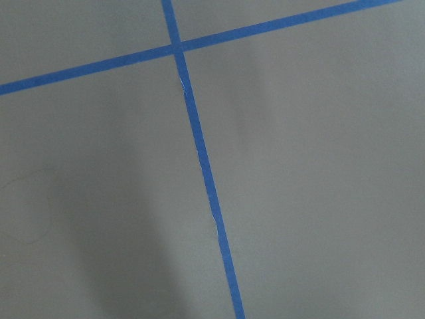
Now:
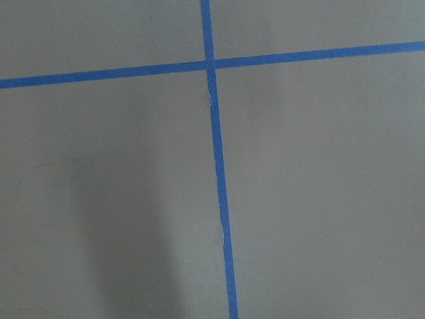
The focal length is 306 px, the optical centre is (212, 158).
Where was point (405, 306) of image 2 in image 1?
[417, 274]
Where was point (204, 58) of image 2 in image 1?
[169, 42]
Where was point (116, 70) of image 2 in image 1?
[77, 67]
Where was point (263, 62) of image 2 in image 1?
[234, 37]
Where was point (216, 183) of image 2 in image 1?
[201, 173]
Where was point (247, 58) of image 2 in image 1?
[215, 35]
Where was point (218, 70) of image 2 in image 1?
[186, 53]
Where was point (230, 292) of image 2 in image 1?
[232, 285]
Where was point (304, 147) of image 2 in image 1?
[289, 122]
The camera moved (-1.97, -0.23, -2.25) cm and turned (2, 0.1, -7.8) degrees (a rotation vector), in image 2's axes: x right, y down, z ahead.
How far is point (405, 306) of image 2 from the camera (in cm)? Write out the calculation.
Same point in image 1: (417, 274)
Lens distortion: small
Corrected for the turn = (417, 274) rotated by (-2, -0.1, 7.8) degrees = (401, 314)
Disparity in y = 314 - 306 = 8 px, too small to triangulate
Depth: about 36.7 cm
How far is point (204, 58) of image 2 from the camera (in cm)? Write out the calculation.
Same point in image 1: (169, 42)
Lens distortion: small
Corrected for the turn = (169, 42) rotated by (-2, -0.1, 7.8) degrees = (184, 49)
Disparity in x = 184 - 204 = -20 px
Pixels from centre = 184 - 212 = -28 px
Depth = (focal length * move right - pixels from centre * move ahead) / disparity = (306 * (-1.97) - (-28) * (-2.25)) / (-20) = (-602.82 - 63) / (-20) = -665.82 / (-20) = 33.3 cm
